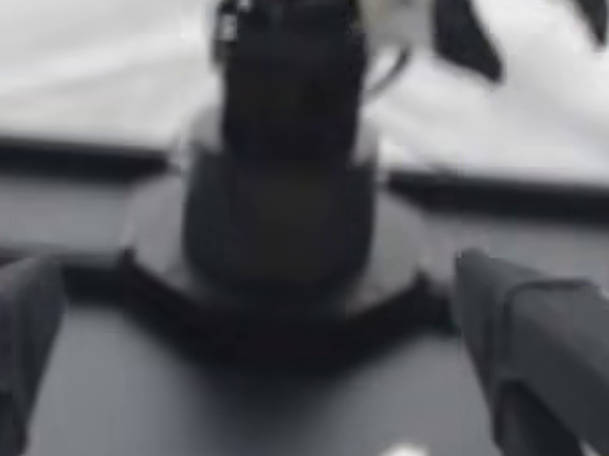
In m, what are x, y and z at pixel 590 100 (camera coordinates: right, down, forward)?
(0.255, -0.114, 1.009)

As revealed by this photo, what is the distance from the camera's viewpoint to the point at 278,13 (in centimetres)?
58.2

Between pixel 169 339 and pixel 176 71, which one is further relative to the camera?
pixel 176 71

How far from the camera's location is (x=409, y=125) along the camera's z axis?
3.458 feet

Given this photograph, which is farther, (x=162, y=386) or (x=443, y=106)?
(x=443, y=106)

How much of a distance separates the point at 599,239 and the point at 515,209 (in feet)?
0.21

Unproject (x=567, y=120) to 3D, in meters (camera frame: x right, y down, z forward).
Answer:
(0.238, -0.098, 1.023)

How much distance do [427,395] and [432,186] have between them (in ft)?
0.83

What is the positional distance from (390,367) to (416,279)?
0.07 meters

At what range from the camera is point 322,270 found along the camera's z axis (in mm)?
657

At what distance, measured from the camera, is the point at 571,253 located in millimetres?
790

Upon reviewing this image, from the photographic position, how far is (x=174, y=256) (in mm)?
699

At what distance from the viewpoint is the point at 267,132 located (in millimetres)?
618

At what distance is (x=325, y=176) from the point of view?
633 mm

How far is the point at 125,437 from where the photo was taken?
56.4 cm

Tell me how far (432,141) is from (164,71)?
0.26 metres

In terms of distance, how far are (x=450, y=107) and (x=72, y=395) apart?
565mm

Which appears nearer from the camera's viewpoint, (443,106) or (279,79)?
(279,79)

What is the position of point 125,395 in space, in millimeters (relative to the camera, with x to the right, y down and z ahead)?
(-95, 90, 596)

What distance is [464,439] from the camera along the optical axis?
585mm

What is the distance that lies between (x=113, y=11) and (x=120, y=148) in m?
0.21
